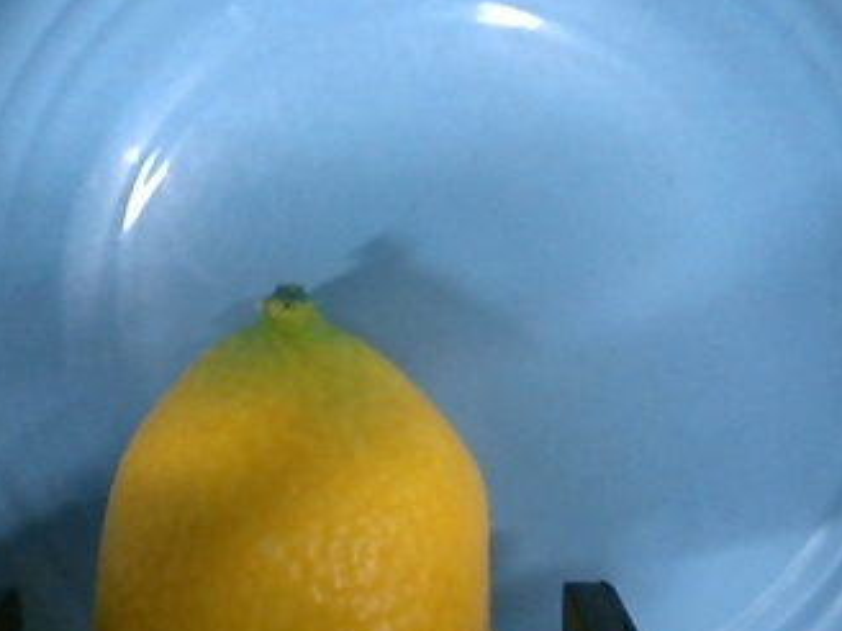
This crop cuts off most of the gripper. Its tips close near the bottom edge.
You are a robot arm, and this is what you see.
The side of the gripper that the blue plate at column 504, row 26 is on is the right.
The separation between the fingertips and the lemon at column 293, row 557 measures 49mm.
